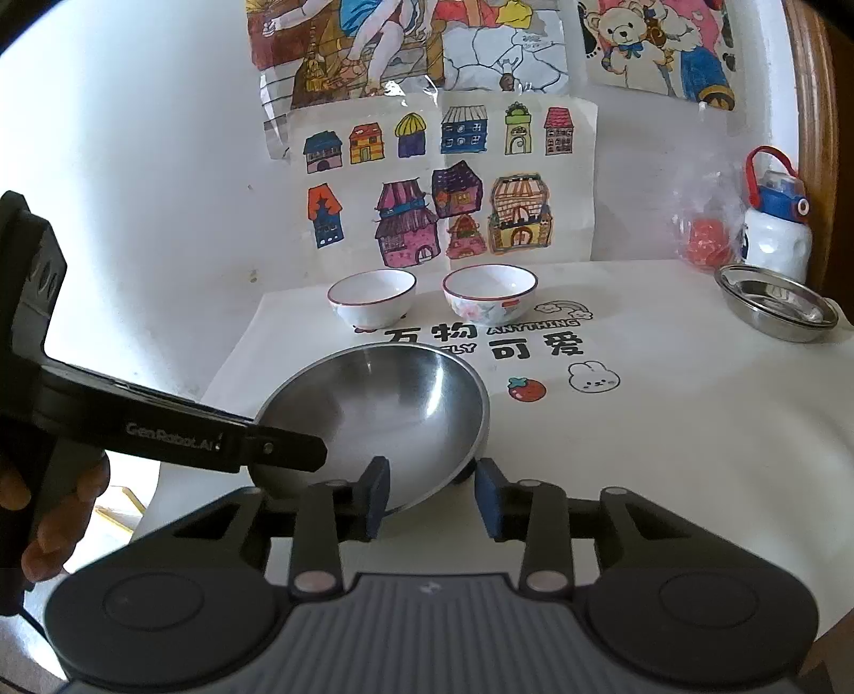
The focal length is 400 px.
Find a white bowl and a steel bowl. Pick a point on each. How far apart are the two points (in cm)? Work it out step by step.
White bowl: pixel (502, 305), depth ≈ 32.9 cm
Steel bowl: pixel (413, 405), depth ≈ 21.2 cm
Gap in the image plane ≈ 10.2 cm
Depth gap = 32.9 − 21.2 = 11.7 cm
Total distance = √(gap in the image plane² + depth gap²) = √(10.2² + 11.7²) = 15.5 cm
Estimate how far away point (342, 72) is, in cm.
35.6
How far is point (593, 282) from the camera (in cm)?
42.9
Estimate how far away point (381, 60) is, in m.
0.348
